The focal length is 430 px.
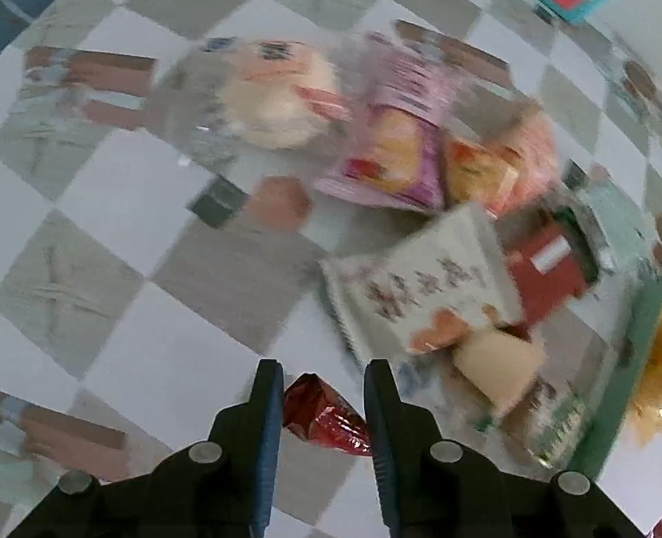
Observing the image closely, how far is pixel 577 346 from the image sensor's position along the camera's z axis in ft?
0.802

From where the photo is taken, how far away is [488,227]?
206 mm

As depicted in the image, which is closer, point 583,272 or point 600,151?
point 583,272

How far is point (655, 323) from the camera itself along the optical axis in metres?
0.230

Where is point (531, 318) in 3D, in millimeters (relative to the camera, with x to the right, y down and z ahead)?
(106, 26, 207)

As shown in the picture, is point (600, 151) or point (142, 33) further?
point (600, 151)

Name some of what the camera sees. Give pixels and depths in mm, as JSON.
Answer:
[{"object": "checkered tablecloth", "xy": [57, 231], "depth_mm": 182}, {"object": "small red packet", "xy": [321, 415], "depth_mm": 121}, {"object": "white packet", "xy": [425, 287], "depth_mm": 197}]

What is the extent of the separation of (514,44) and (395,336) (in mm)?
256

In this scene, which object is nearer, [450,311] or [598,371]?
[450,311]

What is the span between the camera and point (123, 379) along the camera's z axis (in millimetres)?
179

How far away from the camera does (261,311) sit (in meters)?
0.202

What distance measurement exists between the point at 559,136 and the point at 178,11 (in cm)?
27.8

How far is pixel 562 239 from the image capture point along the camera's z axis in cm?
22.4

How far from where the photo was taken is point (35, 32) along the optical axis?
194 mm

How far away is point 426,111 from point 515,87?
0.406 feet

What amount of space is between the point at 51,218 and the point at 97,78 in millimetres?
86

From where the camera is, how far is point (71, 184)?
188 millimetres

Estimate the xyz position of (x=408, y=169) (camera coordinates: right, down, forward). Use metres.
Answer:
(0.037, -0.048, 0.199)
